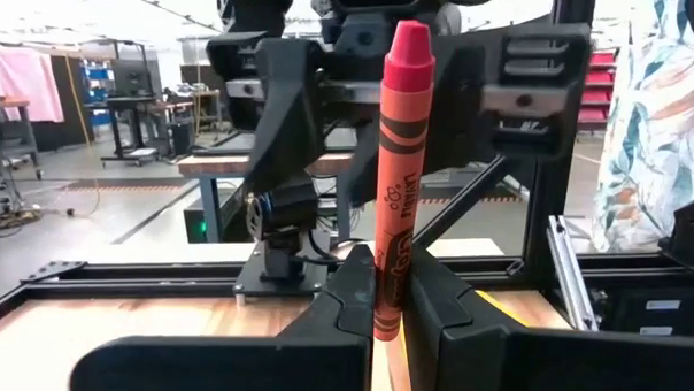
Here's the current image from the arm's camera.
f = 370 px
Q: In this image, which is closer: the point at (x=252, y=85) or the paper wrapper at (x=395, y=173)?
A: the paper wrapper at (x=395, y=173)
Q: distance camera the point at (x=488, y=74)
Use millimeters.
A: 157 mm
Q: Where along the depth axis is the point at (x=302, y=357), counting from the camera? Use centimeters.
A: 3.4 cm
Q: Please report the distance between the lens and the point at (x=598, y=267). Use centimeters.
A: 55.9 cm
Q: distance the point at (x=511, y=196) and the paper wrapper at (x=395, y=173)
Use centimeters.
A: 393.0 cm
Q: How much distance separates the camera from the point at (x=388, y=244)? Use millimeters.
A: 86 mm
